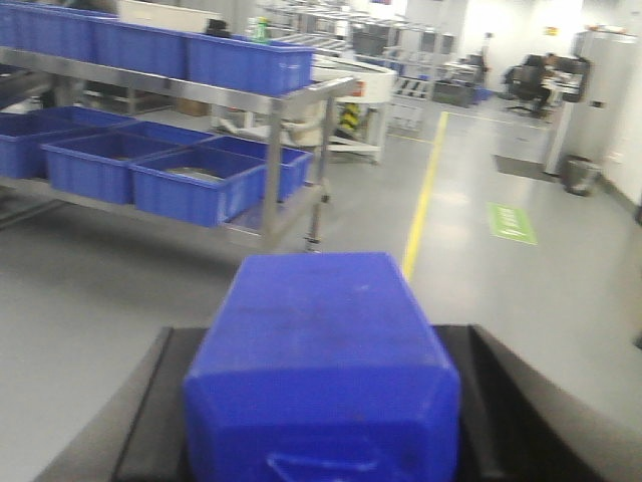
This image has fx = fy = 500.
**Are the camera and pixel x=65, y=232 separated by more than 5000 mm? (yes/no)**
no

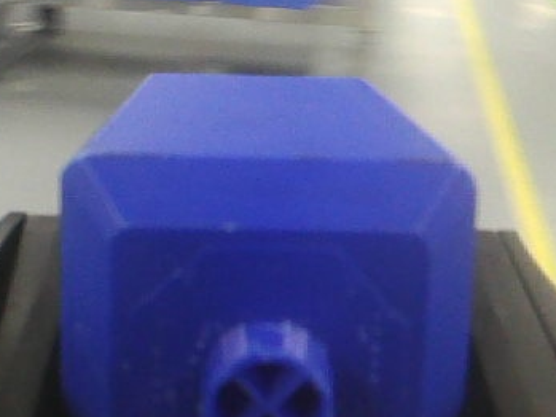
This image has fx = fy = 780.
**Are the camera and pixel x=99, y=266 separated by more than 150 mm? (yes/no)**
no

